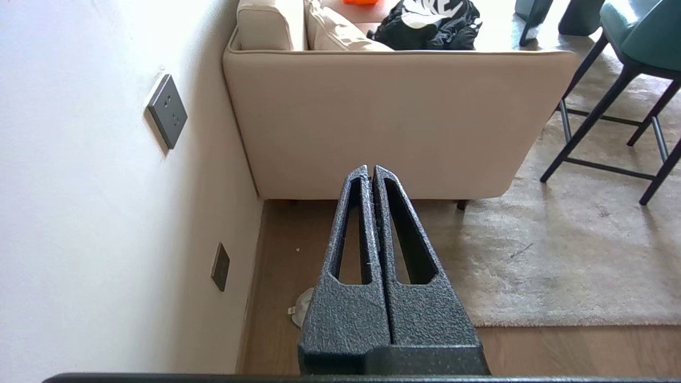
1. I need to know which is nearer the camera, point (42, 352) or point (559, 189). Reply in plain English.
Point (42, 352) is in front.
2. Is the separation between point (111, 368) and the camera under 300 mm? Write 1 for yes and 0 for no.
0
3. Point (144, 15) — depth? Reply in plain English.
I'd say 469 mm.
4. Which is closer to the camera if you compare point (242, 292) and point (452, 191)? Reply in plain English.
Point (242, 292), by the look of it.
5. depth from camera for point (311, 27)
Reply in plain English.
Looks like 1004 mm.
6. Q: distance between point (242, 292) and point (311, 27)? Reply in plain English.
Best guess: 783 mm.
